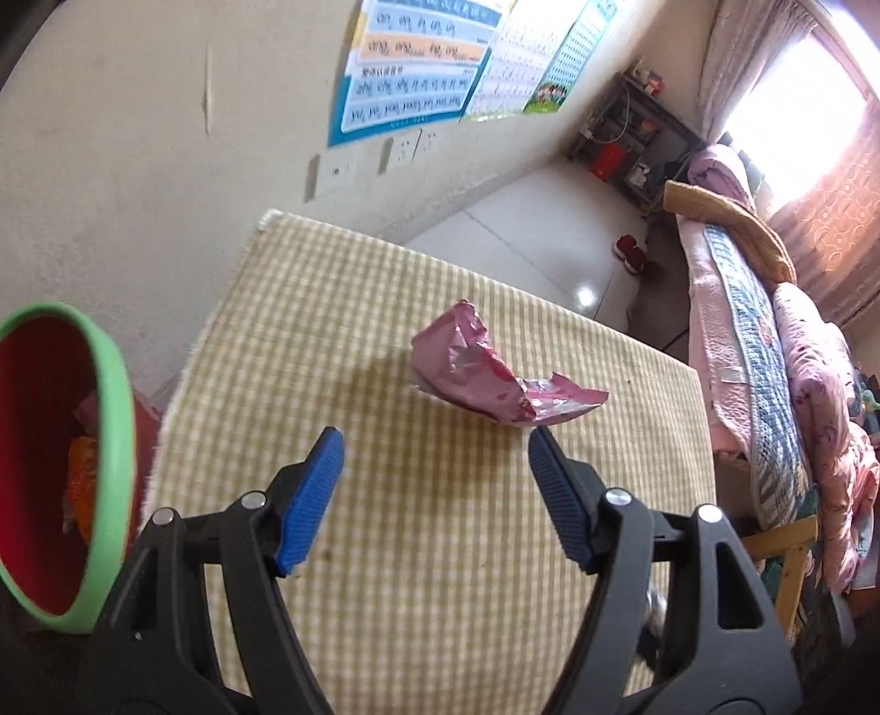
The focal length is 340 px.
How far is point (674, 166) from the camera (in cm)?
159.9
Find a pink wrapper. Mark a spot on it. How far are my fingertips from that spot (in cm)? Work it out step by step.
Where the fingertips would meet: pixel (437, 434), depth ≈ 13.1 cm
Pink wrapper: pixel (456, 363), depth ≈ 21.7 cm
Ahead = object depth - fingertip depth = 21.7 - 13.1 = 8.6 cm
Right of the fingertips ≈ 1.2 cm
Down from the fingertips ≈ -2.3 cm
Total distance = sqrt(ahead^2 + right^2 + down^2) = sqrt(8.6^2 + 1.2^2 + (-2.3)^2) = 9.0 cm
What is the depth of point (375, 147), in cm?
53.3
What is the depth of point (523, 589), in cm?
18.0
